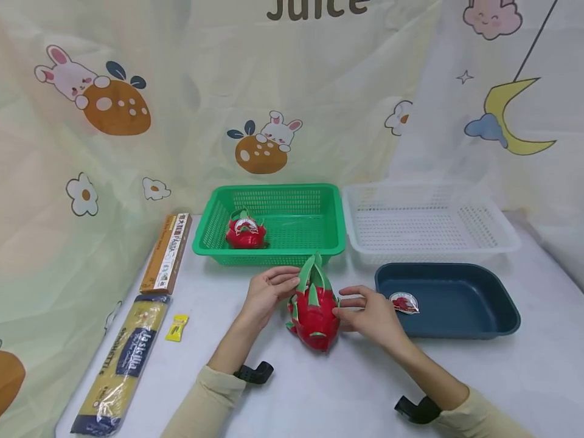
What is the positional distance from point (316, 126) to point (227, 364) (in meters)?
0.54

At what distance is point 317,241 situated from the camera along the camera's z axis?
2.561 feet

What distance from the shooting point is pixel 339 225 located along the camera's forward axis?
0.67 meters

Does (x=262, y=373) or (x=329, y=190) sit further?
(x=329, y=190)

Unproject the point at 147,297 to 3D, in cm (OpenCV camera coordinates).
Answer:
(-32.2, 19.5, 62.5)

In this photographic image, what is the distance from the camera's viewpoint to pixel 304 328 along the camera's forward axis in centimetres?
51.8

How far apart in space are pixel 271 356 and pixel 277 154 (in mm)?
489

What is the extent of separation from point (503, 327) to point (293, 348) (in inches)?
16.24

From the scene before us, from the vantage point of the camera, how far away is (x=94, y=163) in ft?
1.82

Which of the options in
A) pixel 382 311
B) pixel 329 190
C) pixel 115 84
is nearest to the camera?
pixel 382 311

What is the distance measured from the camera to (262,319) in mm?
516

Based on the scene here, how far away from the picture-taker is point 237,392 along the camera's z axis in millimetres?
459

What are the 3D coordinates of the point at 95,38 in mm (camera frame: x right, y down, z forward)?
(-338, -346, 480)

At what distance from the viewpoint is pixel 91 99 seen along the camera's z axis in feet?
1.79

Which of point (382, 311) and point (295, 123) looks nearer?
point (382, 311)

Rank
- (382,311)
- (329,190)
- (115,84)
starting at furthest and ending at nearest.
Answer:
(329,190), (115,84), (382,311)

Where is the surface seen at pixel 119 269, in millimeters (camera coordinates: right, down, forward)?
(-379, 122, 614)

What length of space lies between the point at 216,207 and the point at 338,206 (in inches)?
12.79

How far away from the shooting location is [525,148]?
591mm

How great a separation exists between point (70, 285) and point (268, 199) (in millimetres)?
494

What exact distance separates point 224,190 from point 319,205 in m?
0.28

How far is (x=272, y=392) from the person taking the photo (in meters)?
0.50

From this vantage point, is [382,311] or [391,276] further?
[391,276]
